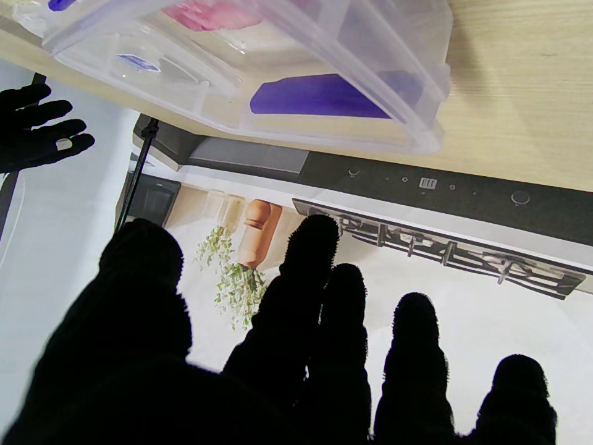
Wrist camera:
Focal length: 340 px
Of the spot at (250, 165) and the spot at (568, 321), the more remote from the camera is the spot at (250, 165).
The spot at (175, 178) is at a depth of 91.2 centimetres.
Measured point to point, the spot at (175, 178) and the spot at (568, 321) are 86.7 centimetres apart.
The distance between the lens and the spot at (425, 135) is 14.4 centimetres.
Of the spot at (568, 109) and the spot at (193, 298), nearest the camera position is the spot at (568, 109).
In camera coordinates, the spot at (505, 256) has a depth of 46.4 centimetres.
